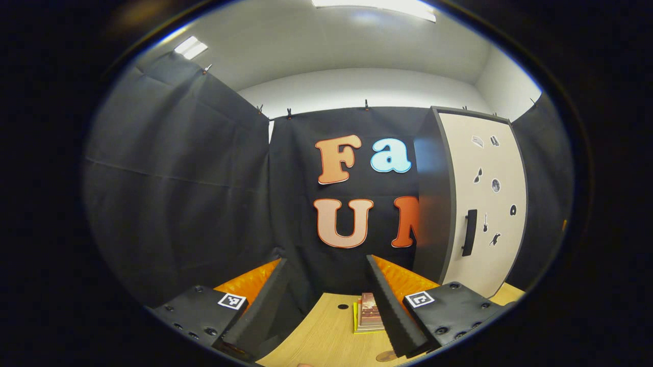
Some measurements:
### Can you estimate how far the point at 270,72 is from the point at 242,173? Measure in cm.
Somewhere around 197.3 cm.

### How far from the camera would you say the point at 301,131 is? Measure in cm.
It's 105.2 cm away.

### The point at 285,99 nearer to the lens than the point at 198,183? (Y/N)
N.

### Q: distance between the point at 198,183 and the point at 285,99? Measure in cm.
156.5 cm

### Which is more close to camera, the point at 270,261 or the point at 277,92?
The point at 270,261 sits closer.

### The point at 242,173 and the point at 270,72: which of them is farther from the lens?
the point at 270,72

